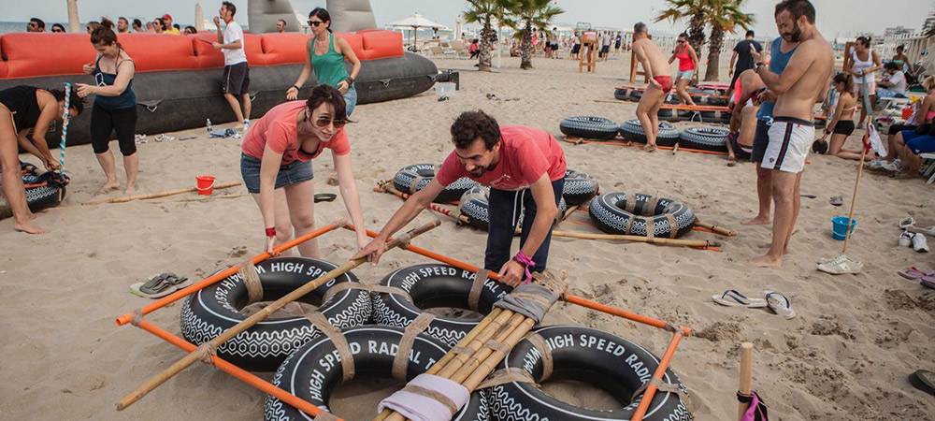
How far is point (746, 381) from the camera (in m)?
1.95
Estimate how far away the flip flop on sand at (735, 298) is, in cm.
387.1
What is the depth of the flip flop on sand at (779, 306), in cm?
378.2
